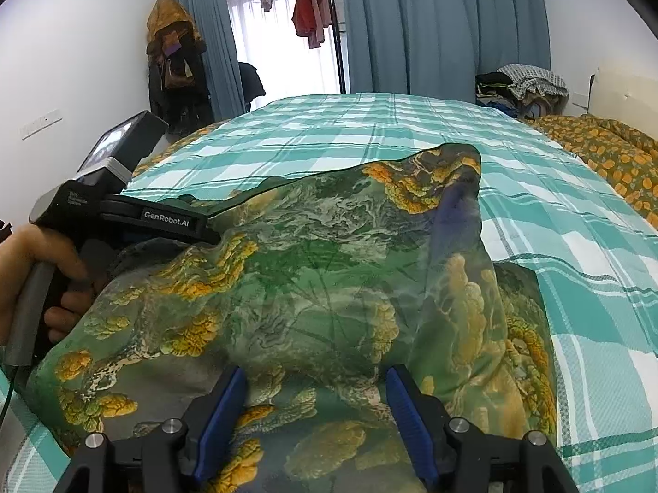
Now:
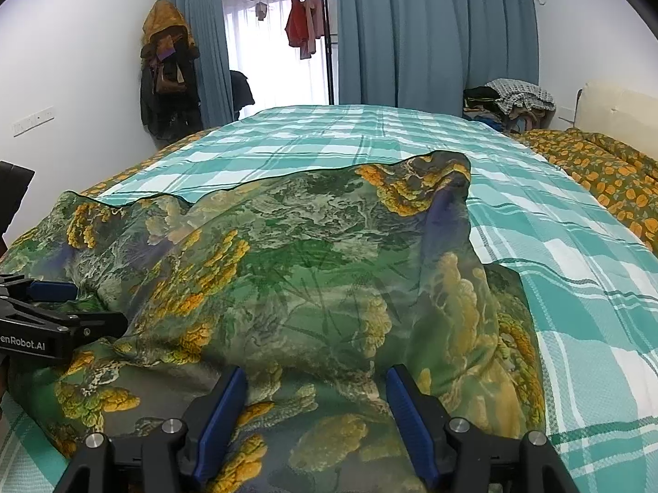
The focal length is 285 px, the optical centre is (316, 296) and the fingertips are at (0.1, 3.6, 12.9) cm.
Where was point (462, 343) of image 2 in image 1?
[466, 350]
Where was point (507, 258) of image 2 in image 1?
[524, 253]
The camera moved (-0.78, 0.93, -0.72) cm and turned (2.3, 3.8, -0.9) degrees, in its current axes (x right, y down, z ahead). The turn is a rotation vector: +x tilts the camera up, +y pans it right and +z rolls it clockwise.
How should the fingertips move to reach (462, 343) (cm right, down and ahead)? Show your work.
Same point in image 1: (466, 350)
Lens distortion: too large to triangulate
Depth ≈ 11.9 cm
Right of the camera ≈ 6.8 cm
Down from the camera ≈ 2.2 cm
From the fingertips = (right, down, depth) - fingertips = (6.8, 2.2, 11.9) - (0.1, 3.6, 12.9) = (6.7, -1.4, -1.0) cm
Would the fingertips close on that exact spot? no
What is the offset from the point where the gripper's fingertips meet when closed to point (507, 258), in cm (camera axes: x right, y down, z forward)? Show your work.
Same point in image 1: (524, 253)
Lens distortion: too large to triangulate
Depth ≈ 24.4 cm
Right of the camera ≈ 19.8 cm
Down from the camera ≈ -4.0 cm
From the fingertips = (right, down, depth) - fingertips = (19.8, -4.0, 24.4) - (0.1, 3.6, 12.9) = (19.7, -7.6, 11.5) cm
Would the fingertips close on that exact spot? no
